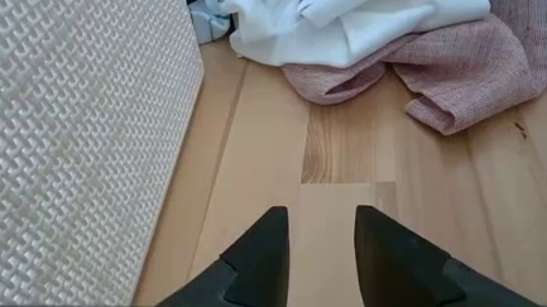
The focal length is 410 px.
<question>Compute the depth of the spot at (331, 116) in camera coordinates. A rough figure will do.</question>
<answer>I'd say 22 cm.</answer>
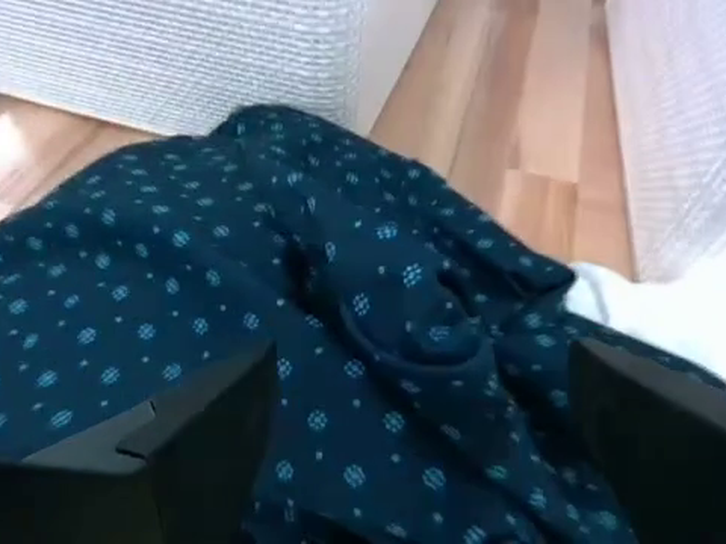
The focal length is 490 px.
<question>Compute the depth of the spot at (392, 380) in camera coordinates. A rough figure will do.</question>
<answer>I'd say 13 cm.</answer>
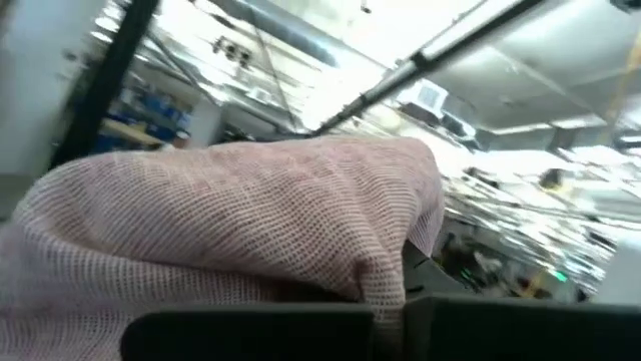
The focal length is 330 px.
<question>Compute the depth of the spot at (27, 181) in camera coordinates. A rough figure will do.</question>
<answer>I'd say 376 cm.</answer>
